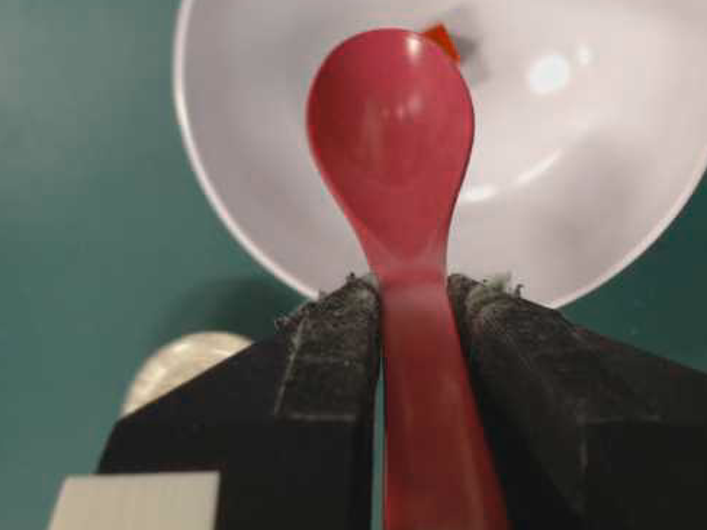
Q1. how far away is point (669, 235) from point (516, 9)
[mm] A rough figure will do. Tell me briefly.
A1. Somewhere around 90 mm.

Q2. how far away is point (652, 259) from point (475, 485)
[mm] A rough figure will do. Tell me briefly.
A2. Somewhere around 216 mm.

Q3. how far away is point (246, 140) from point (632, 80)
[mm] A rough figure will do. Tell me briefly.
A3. Somewhere around 117 mm.

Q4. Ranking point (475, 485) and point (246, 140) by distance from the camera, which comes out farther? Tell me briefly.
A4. Probably point (246, 140).

